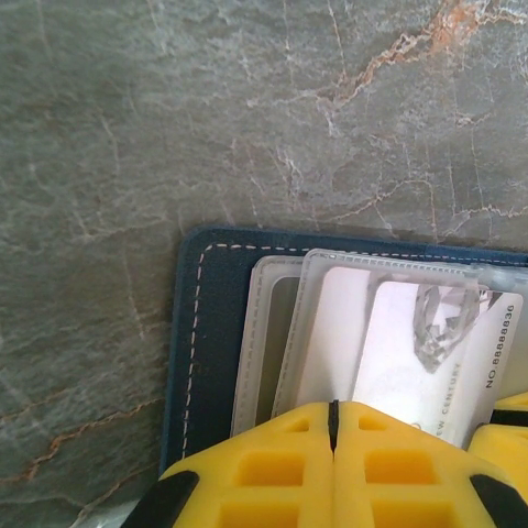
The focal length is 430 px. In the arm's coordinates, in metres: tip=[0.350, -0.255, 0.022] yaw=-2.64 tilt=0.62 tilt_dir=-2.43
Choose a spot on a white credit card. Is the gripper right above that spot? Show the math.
White credit card: at (443, 352)
Spot straight below the gripper: (306, 400)
Error right in the picture ≈ 0.036 m
Error up in the picture ≈ 0.005 m
Picture right, in the arm's axes = (cos(yaw), sin(yaw)) = (cos(-2.64), sin(-2.64)) = (-0.877, -0.481)
Picture up, in the arm's axes = (-sin(yaw), cos(yaw)) = (0.481, -0.877)
Move = error right × picture right + error up × picture up = 0.036 × (-0.877, -0.481) + 0.005 × (0.481, -0.877) = (-0.029, -0.022) m
New position = tip + move = (0.350, -0.255) + (-0.029, -0.022) = (0.321, -0.277) m
Distance to move = √((-0.029)² + (-0.022)²) = 0.036 m
Lined up (within 0.02 m)? 0.036 ≥ 0.02, so no
